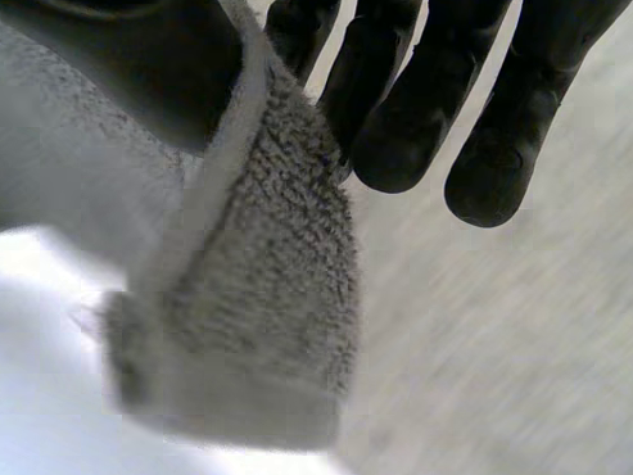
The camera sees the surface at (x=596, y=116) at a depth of 54 cm.
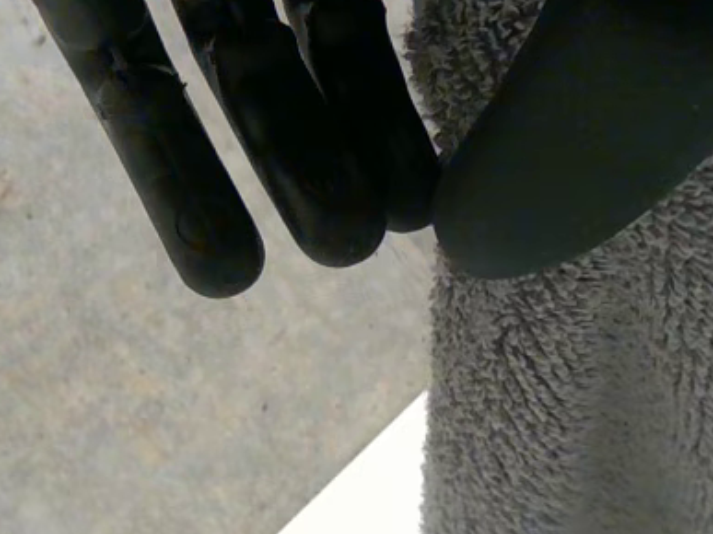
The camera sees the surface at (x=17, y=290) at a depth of 68 cm.
